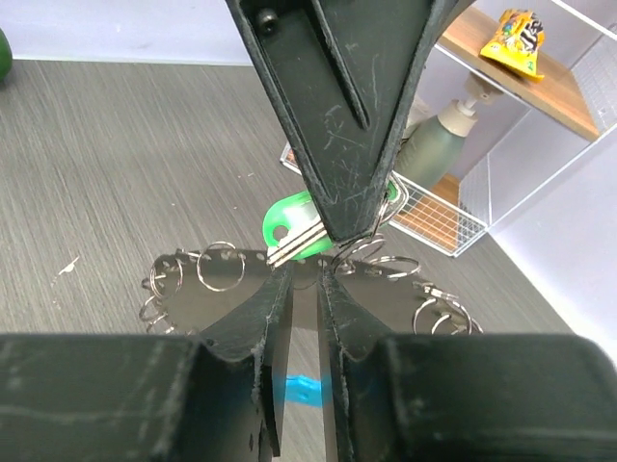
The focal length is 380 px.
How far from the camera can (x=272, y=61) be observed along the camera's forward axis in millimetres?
117

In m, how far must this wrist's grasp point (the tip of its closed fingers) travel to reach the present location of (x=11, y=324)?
0.29

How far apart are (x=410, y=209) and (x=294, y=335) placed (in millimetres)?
262

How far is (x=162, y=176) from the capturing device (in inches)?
17.66

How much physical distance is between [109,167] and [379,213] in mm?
399

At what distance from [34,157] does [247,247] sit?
0.24m

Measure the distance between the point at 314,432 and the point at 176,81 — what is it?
1.677ft

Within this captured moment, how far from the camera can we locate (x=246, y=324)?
8.7 centimetres

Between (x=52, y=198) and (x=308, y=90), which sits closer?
(x=308, y=90)

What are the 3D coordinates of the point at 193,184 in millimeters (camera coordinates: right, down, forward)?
(-142, -57, 460)

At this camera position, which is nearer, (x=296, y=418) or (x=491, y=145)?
(x=296, y=418)

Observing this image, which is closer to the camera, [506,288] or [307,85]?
[307,85]

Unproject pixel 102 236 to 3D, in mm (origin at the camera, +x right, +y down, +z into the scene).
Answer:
(-207, 6, 375)

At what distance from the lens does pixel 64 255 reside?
34.9 cm

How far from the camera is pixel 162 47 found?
641mm

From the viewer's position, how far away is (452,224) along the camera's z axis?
1.956ft

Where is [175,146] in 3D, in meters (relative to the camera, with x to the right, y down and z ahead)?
(-0.173, -0.108, 0.486)

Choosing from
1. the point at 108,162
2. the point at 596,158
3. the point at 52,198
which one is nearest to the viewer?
the point at 52,198

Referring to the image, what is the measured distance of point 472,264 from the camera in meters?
0.58

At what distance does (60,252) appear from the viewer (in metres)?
0.35

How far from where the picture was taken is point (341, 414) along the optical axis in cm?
6.1

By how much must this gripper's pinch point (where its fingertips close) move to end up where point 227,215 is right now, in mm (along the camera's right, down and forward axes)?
(-96, -36, 302)

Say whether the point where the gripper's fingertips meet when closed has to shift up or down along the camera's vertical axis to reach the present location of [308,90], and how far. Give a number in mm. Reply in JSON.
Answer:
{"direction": "up", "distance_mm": 62}

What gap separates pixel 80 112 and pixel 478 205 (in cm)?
56.5

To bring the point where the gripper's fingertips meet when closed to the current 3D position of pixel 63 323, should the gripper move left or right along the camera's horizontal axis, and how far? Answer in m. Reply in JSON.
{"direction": "left", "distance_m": 0.205}

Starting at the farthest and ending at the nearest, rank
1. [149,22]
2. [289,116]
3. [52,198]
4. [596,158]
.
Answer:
[149,22], [596,158], [52,198], [289,116]

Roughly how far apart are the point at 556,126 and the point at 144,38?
2.171 ft
